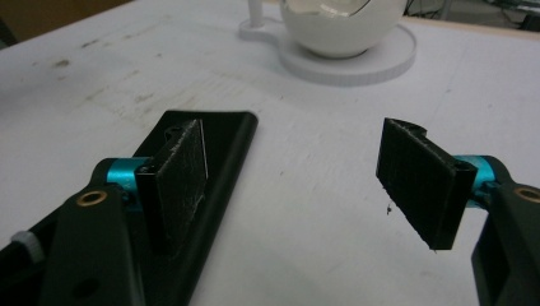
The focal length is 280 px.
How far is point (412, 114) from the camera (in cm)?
25.9
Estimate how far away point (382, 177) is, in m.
0.117
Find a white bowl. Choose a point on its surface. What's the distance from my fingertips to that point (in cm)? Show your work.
Where the fingertips would meet: pixel (291, 168), depth ≈ 11.2 cm
White bowl: pixel (338, 27), depth ≈ 26.9 cm
Forward = object depth − fingertip depth = 26.9 − 11.2 = 15.7 cm
Right of the fingertips ≈ 5.8 cm
Down from the fingertips ≈ -12.9 cm
Distance = √(forward² + right² + down²) = √(15.7² + 5.8² + (-12.9)²) = 21.1 cm
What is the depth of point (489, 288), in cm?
6.7
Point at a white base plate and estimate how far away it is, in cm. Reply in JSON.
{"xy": [383, 63], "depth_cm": 30.4}
